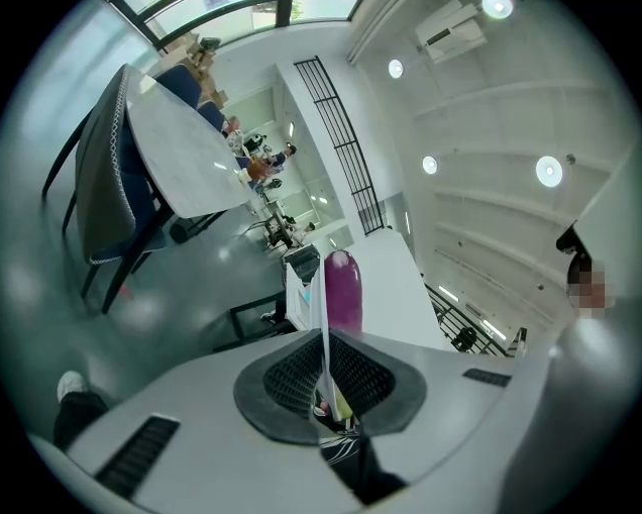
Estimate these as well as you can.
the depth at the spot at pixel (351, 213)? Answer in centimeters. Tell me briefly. The depth of the spot at pixel (351, 213) is 491.2cm.
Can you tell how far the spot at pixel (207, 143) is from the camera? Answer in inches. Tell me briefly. From where the picture was taken, the spot at pixel (207, 143) is about 24.7in away.
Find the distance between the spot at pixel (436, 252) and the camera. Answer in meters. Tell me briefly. The spot at pixel (436, 252) appears at a camera distance of 6.356m.
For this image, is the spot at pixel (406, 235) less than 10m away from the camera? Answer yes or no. yes
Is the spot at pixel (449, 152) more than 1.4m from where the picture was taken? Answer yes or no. yes
